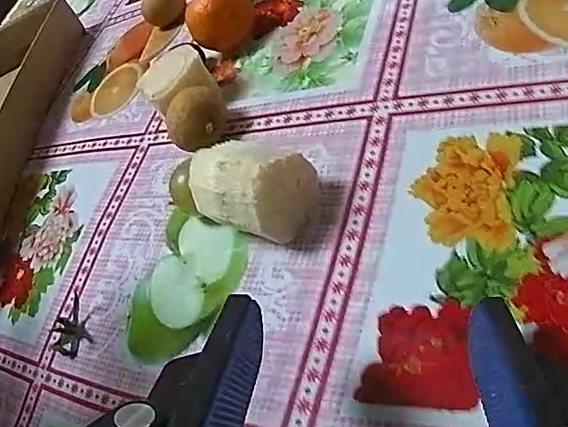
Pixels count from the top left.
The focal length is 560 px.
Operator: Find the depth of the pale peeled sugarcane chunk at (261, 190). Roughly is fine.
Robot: 0.17 m.
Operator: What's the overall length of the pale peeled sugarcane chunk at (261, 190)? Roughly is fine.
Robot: 0.04 m.
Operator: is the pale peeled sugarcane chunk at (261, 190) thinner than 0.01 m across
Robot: No.
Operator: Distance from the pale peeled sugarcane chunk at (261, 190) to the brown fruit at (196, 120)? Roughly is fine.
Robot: 0.07 m.
